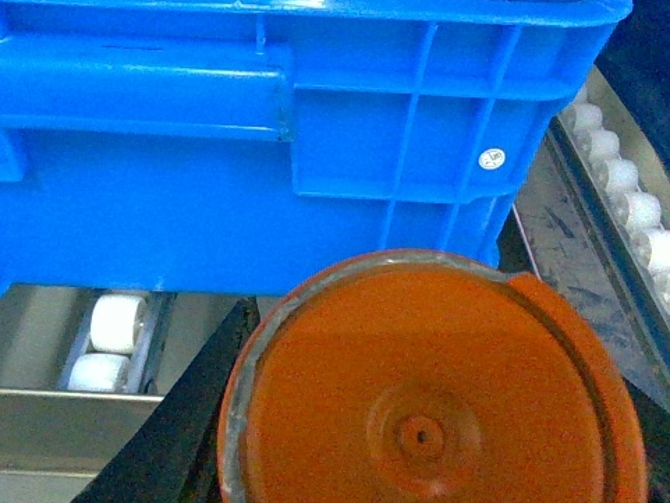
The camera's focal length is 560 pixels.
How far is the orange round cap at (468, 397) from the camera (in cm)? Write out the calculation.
Real size ≈ 4.6 cm
Opposite edges: (226, 397), (627, 397)
Apparent size = 627 − 226 = 401 px
Depth = focal length × real size / apparent size = 560 × 4.6 / 401 = 6.4 cm
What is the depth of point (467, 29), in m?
0.173
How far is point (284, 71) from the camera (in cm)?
16.9
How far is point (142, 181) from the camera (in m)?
0.215
